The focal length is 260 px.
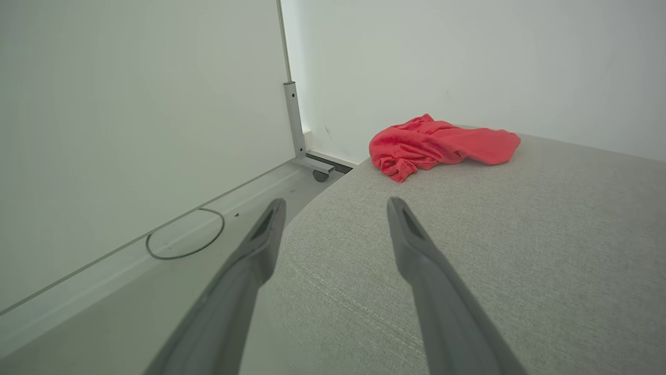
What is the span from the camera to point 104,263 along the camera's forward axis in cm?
65.8

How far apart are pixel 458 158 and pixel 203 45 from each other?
2.343 ft

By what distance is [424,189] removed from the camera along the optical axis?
34.5 centimetres

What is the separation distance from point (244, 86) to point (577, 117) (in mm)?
888

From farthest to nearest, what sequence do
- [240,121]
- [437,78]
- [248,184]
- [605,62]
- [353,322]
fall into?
[248,184] > [240,121] > [437,78] > [605,62] > [353,322]

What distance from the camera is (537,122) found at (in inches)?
23.25

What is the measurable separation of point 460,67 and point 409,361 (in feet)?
2.286

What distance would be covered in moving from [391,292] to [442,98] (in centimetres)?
64.1

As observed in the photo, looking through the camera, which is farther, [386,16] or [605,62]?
[386,16]

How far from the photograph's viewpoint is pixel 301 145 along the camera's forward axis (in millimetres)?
1033

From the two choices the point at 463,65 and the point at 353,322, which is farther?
the point at 463,65

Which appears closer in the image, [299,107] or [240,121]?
[240,121]

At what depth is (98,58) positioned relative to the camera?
0.520 meters

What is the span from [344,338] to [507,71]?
0.689 metres

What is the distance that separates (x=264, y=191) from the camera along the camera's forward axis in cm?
104.9

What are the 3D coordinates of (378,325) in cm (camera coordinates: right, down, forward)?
(4.3, 11.7, 23.2)

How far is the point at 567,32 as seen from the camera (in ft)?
1.602

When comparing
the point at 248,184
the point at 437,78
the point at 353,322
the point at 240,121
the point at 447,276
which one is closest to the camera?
the point at 447,276

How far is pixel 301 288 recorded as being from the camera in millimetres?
283

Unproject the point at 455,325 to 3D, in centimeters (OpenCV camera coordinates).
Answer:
(3.2, 3.2, 6.4)

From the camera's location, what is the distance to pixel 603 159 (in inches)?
14.01

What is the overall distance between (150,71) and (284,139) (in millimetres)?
475

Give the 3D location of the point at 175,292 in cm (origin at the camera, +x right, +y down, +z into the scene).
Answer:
(-40.5, 24.3, 64.1)
